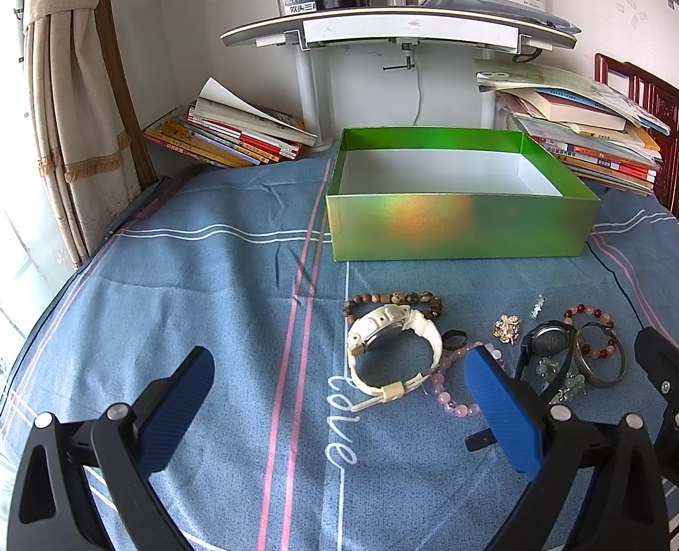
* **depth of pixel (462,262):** 28 cm.
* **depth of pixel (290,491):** 15 cm.
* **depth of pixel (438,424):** 17 cm.
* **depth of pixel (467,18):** 22 cm.
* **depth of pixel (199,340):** 24 cm.
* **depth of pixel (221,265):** 30 cm.
